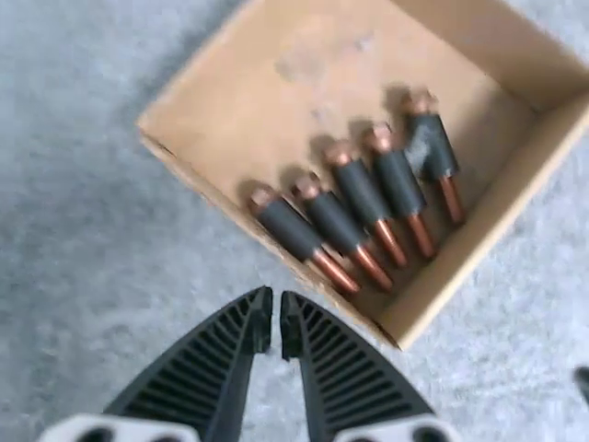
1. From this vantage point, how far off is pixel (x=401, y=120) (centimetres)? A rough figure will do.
Close to 24 cm.
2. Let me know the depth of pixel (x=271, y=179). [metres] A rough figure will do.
Its depth is about 0.24 m.
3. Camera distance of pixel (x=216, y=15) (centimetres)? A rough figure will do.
Approximately 25 cm.
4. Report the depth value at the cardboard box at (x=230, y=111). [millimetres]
It's 240 mm away.
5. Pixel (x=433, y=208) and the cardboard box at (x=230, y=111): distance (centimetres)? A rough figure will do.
Approximately 13 cm.
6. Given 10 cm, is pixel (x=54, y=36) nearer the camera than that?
No.
